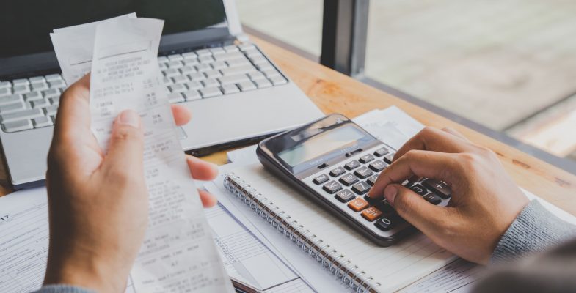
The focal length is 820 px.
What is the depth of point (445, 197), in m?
0.56
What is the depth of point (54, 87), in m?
0.69
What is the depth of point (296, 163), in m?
0.60
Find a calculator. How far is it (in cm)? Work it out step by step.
Pixel: (343, 173)
Opposite edges: (271, 137), (445, 204)
Size in the image = √((445 - 271)² + (204 - 137)²) = 186 px
True size ≈ 13.5 cm
Depth = focal length × true size / size in the image = 820 × 13.5 / 186 = 59.5 cm
